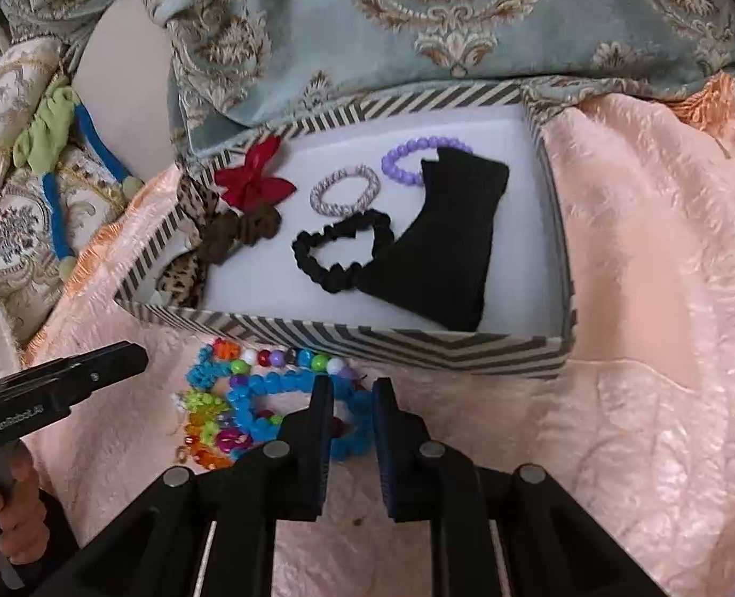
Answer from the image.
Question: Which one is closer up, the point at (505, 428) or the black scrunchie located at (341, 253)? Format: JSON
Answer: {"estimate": "point at (505, 428)"}

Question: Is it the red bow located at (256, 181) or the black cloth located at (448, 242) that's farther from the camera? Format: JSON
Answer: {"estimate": "red bow"}

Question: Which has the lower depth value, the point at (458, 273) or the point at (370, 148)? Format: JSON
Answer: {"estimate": "point at (458, 273)"}

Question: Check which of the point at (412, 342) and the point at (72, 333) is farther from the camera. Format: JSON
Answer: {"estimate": "point at (72, 333)"}

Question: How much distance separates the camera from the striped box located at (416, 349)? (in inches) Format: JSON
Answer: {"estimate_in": 4.7}

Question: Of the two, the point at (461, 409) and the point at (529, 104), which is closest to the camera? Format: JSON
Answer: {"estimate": "point at (461, 409)"}

